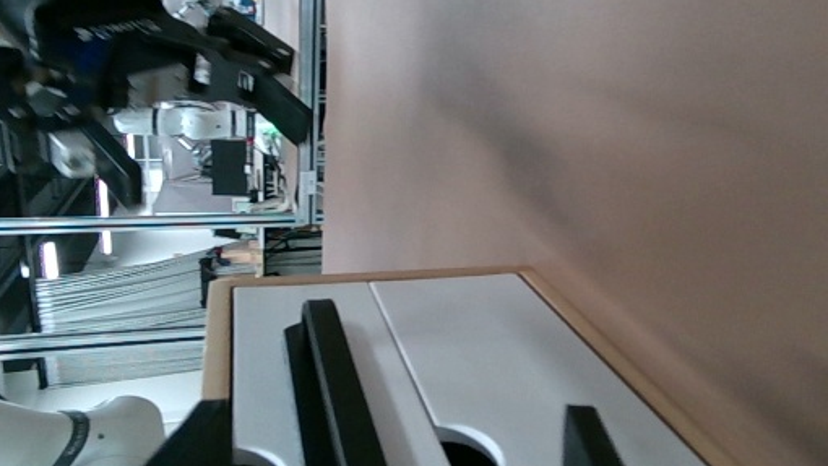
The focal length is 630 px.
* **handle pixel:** <341, 452>
